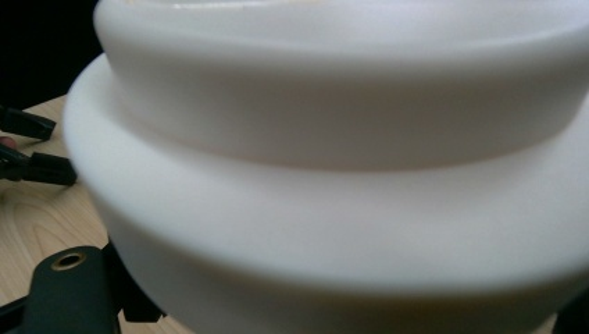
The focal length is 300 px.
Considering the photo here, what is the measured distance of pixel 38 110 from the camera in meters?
0.379

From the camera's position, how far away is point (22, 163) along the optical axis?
230 mm

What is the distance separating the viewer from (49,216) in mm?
246

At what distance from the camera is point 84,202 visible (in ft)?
0.844

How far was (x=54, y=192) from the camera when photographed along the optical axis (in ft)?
0.872

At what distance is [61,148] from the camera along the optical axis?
319 millimetres

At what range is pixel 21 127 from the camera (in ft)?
0.978

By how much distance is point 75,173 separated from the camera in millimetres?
264
